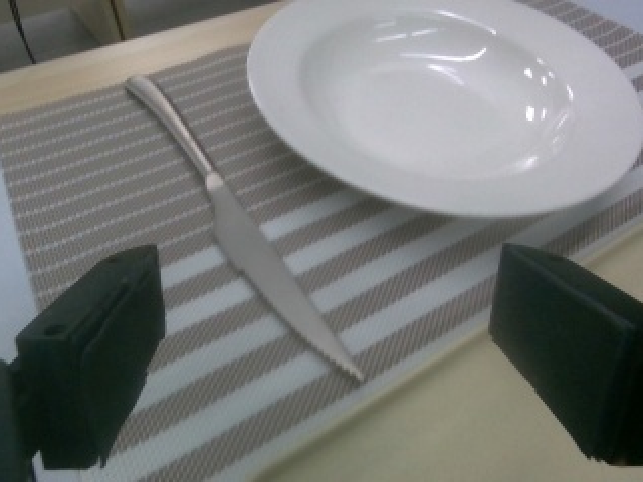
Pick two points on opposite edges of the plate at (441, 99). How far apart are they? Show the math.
True size ~ 19.9 cm
Edge pixels: (260, 109), (641, 109)
Apparent size = 641 - 260 = 381 px
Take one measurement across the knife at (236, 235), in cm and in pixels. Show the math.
True size ~ 2.1 cm
Edge pixels: (221, 247), (255, 222)
Apparent size = sqrt((255 - 221)**2 + (247 - 222)**2) = 42 px
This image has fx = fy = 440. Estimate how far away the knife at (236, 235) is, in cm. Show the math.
Distance from the camera = focal length * true size / apparent size = 440 * 2.1 / 42 = 22.0 cm
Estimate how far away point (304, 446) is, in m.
0.15
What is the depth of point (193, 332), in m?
0.18
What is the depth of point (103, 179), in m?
0.23
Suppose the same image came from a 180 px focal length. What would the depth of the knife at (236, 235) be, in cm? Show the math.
Distance from the camera = focal length * true size / apparent size = 180 * 2.1 / 42 = 9.0 cm
